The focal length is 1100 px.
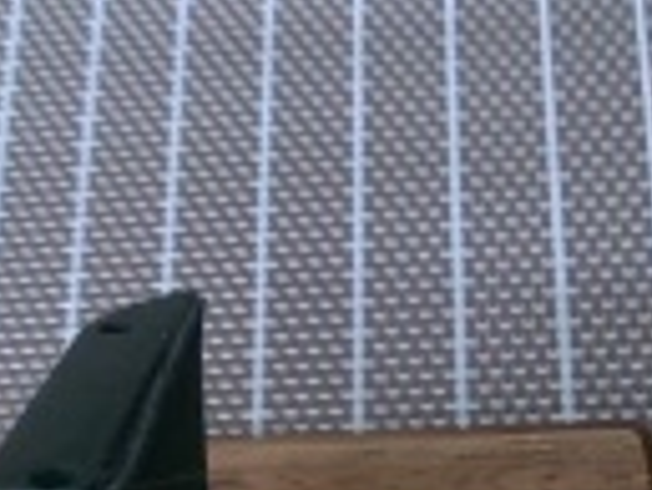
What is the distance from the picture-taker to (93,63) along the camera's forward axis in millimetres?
160

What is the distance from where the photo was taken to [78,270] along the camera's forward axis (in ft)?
0.488

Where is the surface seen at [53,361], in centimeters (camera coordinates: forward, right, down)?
(14.5, -3.5, 1.5)

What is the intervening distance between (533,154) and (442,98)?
0.015m

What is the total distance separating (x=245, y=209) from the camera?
14.8 cm

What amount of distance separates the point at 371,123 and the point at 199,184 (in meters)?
0.025

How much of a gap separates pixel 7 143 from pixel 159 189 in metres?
0.024

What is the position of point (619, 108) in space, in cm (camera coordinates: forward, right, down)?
(14.4, 3.9, -1.8)

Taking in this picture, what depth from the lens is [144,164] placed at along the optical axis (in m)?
0.153

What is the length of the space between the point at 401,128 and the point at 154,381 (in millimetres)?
72

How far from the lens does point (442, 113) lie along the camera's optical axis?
5.82 inches

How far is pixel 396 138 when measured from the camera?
0.485 ft

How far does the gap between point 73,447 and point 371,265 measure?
0.073 m

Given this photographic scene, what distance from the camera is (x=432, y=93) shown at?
149mm

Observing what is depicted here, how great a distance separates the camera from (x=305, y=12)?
0.515 ft

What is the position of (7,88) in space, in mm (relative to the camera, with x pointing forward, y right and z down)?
(161, -46, -22)

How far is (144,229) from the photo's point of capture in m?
0.149
